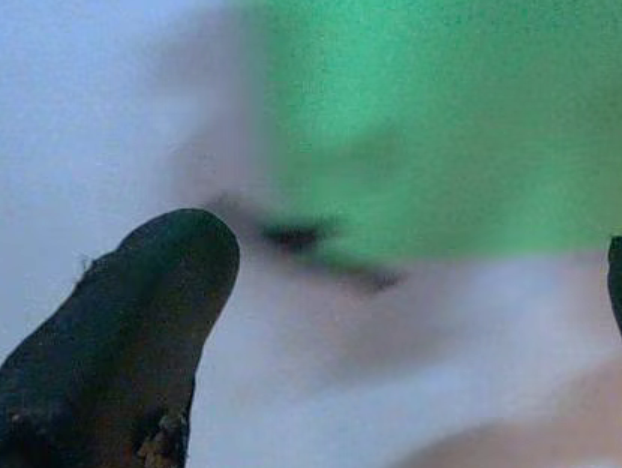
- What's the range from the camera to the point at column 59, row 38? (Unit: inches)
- around 10.5 inches
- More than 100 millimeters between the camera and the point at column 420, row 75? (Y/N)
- Y
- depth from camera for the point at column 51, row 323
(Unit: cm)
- around 7.2 centimeters
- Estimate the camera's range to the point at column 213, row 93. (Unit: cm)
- around 29.0 centimeters
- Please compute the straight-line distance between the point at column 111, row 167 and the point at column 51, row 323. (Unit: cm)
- around 25.9 centimeters
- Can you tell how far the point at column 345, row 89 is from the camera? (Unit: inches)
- around 11.6 inches
